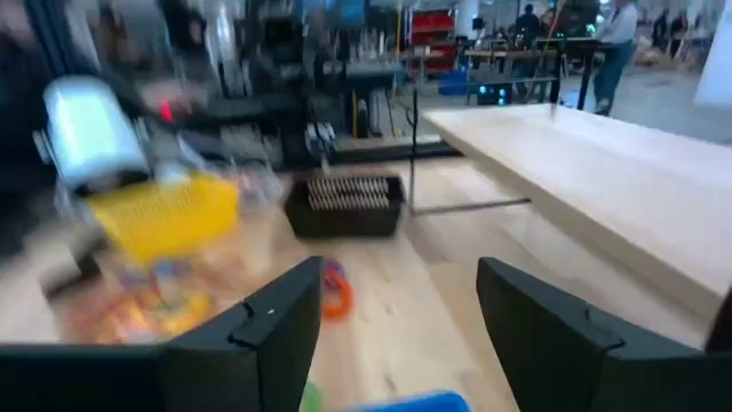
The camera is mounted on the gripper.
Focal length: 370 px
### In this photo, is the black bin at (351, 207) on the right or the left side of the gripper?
left

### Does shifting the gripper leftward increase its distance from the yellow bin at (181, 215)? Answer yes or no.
no

